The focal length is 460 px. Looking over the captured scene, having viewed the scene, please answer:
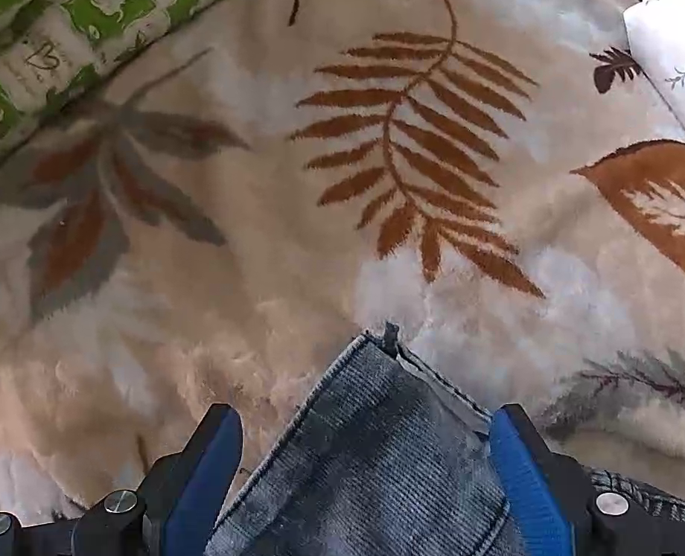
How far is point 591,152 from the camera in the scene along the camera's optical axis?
0.696 feet

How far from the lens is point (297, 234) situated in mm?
187

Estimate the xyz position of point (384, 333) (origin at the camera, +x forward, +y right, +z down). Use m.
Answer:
(0.176, 0.016, 0.021)

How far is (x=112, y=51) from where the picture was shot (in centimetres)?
19.9

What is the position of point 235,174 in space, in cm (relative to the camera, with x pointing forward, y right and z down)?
(19.5, -4.7, -4.6)

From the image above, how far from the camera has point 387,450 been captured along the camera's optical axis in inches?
4.68

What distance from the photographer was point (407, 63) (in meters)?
0.22

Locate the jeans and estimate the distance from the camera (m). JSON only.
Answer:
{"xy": [380, 525], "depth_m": 0.111}

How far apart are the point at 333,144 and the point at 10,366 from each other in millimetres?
177

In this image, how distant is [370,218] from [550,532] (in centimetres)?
14.6

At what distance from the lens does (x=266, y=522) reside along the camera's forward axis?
11.9 cm

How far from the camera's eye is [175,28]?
0.22m

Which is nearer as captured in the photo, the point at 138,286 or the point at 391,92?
the point at 138,286

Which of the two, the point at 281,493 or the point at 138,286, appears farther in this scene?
the point at 138,286

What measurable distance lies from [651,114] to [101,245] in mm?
319

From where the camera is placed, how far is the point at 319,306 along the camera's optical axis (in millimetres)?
178

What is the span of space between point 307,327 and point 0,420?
0.469ft

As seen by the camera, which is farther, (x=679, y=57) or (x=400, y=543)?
(x=679, y=57)
